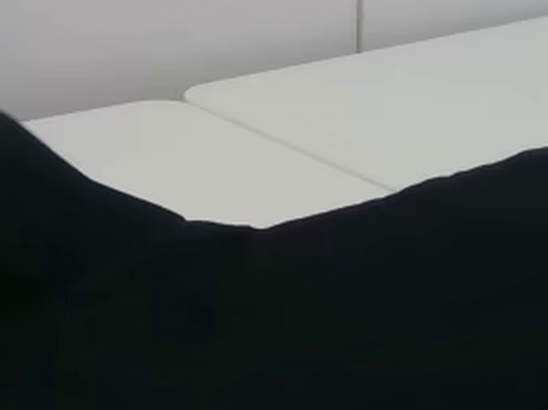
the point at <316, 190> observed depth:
65.9 centimeters.
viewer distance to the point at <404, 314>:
51.6 centimeters.
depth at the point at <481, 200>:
63.6 centimeters.
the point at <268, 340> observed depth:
49.1 centimeters.
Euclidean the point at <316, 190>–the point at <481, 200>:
8.4 centimeters.
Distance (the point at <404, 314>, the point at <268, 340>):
6.1 centimeters.
